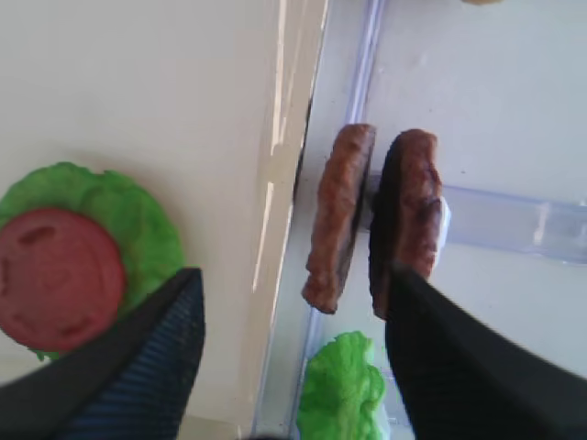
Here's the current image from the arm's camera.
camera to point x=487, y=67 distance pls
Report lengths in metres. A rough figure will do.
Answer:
0.25 metres
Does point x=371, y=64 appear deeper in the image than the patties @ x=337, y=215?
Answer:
yes
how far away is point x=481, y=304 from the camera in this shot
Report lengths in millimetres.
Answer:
275 millimetres
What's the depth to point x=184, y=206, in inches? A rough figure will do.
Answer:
11 inches
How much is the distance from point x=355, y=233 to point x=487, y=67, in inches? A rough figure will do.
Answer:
5 inches
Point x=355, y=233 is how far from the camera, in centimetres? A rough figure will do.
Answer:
21 centimetres
